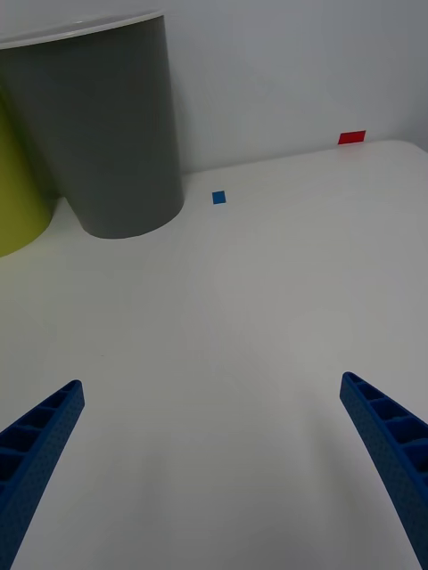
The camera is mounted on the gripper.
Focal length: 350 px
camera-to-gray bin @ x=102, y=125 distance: 0.390 m.
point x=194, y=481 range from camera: 0.243 m.
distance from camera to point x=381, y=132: 0.565 m.
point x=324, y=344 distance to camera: 0.301 m.
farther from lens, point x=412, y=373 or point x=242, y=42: Point x=242, y=42.
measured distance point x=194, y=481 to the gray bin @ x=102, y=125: 0.367 m.
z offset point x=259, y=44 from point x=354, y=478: 0.259 m.
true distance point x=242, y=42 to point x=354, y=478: 0.531 m.
